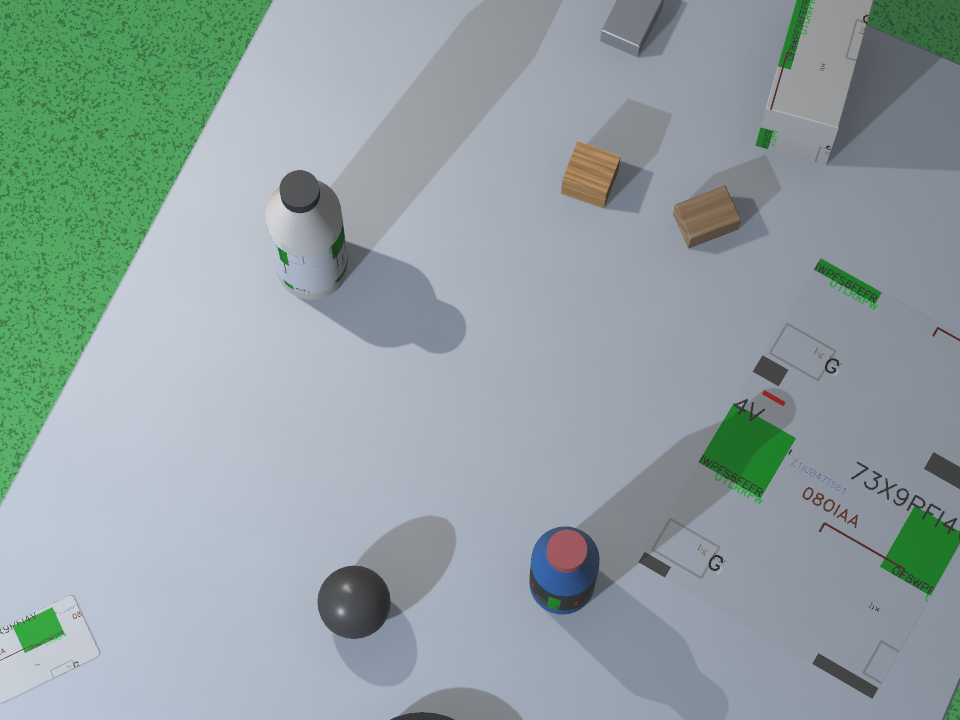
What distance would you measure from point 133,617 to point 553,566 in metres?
0.343

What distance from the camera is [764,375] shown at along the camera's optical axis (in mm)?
2140

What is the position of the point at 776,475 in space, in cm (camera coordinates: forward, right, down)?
(211.5, 23.6, 9.2)

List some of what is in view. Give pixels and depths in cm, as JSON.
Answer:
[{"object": "bottle", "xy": [564, 570], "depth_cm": 198.2}, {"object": "box", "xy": [814, 77], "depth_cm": 213.0}]

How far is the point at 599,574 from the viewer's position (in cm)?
209.1

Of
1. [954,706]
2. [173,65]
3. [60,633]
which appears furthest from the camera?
[173,65]

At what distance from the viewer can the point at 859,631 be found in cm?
207.8

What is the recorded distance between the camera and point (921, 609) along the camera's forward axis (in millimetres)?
2083

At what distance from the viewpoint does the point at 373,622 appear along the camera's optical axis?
2.036 meters

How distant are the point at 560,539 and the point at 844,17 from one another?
0.500m

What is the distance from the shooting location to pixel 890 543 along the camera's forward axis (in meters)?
2.099

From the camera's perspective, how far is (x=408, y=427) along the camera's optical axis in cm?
212.6

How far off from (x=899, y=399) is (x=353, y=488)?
44.4cm

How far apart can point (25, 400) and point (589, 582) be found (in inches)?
38.45

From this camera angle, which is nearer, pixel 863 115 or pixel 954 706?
pixel 863 115

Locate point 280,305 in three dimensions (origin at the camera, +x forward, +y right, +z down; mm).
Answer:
(2156, -162, -44)

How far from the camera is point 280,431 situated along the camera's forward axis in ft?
6.972

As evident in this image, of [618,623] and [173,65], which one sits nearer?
[618,623]
